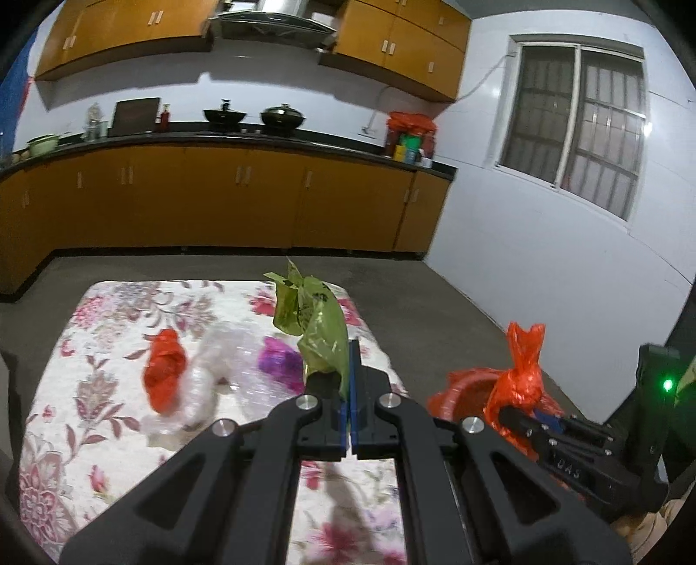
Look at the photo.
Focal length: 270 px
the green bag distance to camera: 0.1 m.
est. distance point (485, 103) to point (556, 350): 1.8 m.
